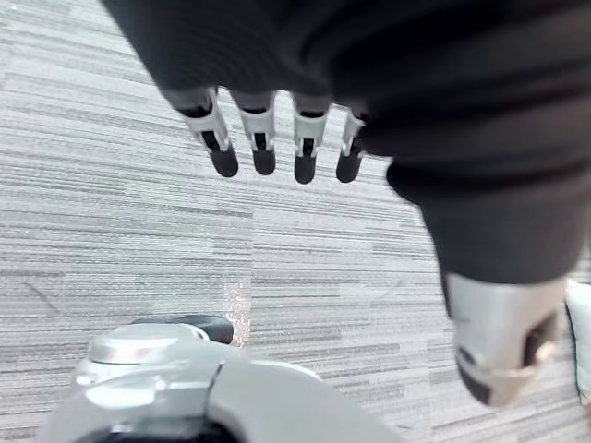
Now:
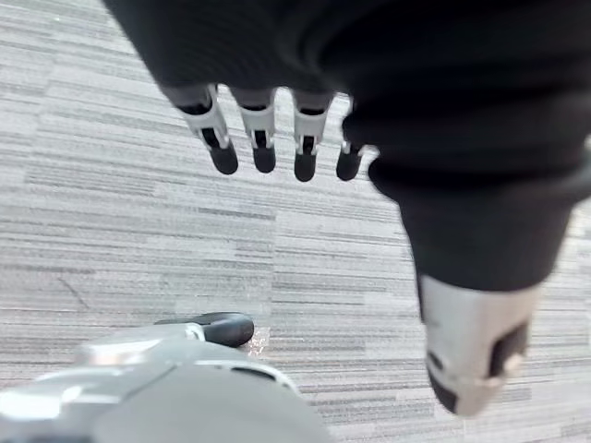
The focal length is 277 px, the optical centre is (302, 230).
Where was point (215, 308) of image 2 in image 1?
[194, 307]
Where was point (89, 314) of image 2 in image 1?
[59, 318]
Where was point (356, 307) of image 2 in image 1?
[332, 299]
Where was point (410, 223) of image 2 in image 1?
moved
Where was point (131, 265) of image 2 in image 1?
[104, 266]
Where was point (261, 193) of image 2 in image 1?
[238, 191]
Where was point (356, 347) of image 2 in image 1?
[333, 336]
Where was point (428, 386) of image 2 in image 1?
[398, 369]
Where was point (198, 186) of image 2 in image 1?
[172, 184]
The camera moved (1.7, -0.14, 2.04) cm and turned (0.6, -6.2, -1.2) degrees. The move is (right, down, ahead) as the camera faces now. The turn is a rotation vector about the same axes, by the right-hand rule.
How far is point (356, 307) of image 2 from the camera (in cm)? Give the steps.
Same point in image 1: (332, 299)
Lens distortion: small
Without the rotation = (332, 299) rotated by (-0.6, 6.2, 1.2) degrees = (361, 304)
Disparity in x = 361 − 356 = 5 px, too small to triangulate
Estimated depth ≈ 63.3 cm
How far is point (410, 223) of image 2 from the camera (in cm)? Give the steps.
Same point in image 1: it moved, so can't triangulate
Estimated depth ≈ 11.0 cm
